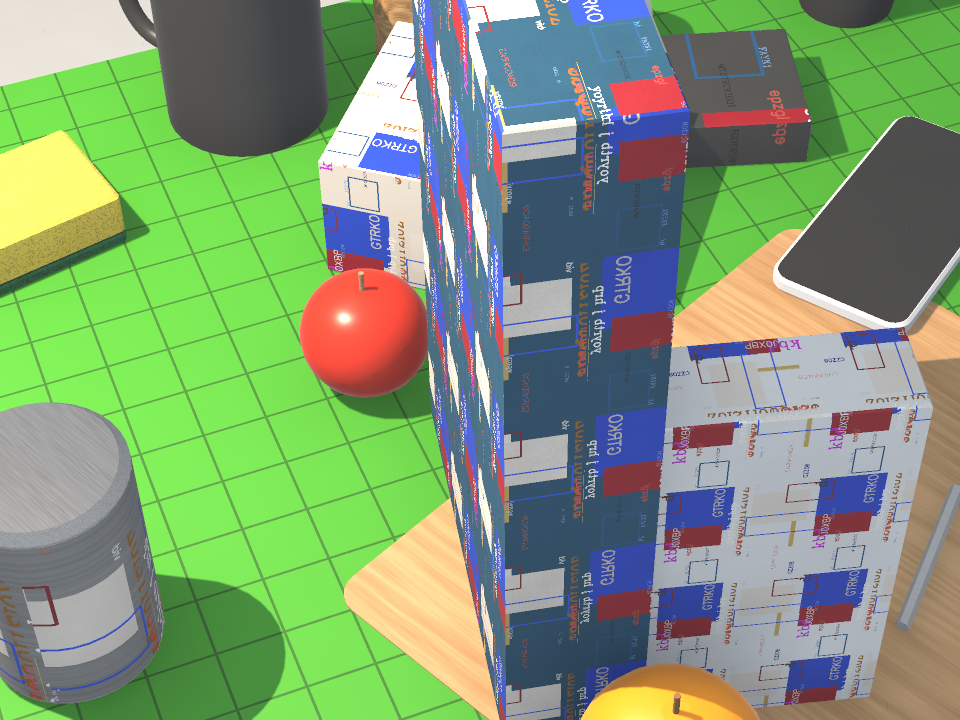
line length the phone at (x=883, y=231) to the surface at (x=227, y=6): 347 millimetres
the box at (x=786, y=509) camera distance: 724 millimetres
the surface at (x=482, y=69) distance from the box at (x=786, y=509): 221 millimetres
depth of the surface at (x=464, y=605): 854 millimetres
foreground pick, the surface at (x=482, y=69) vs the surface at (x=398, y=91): the surface at (x=482, y=69)
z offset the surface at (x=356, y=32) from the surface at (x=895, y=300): 170 millimetres
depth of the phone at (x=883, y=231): 1002 millimetres
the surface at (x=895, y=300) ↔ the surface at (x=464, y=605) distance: 272 millimetres
